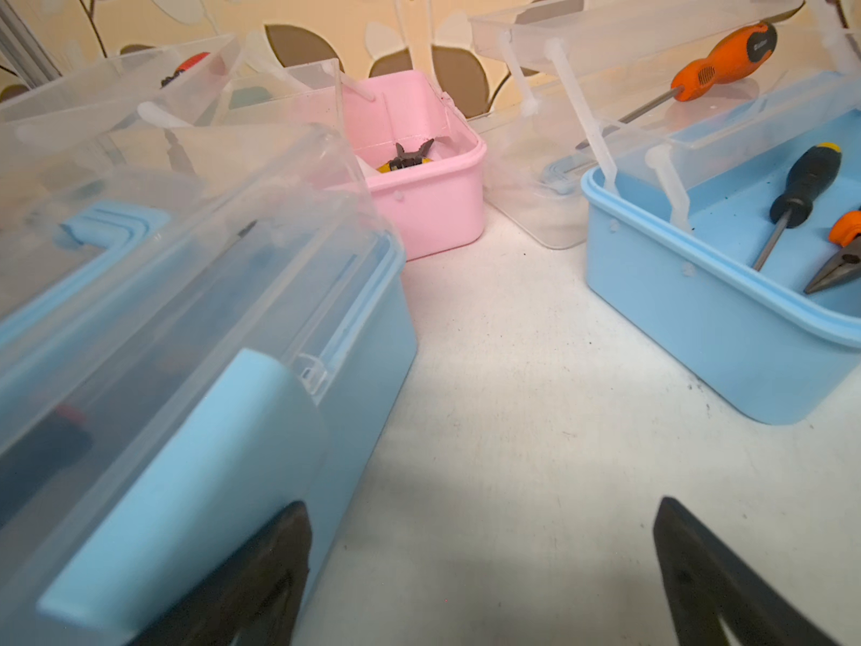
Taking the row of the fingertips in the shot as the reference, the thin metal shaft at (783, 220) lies above it.
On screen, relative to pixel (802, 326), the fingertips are lower.
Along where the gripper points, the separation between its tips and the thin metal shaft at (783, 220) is 19.4 centimetres.
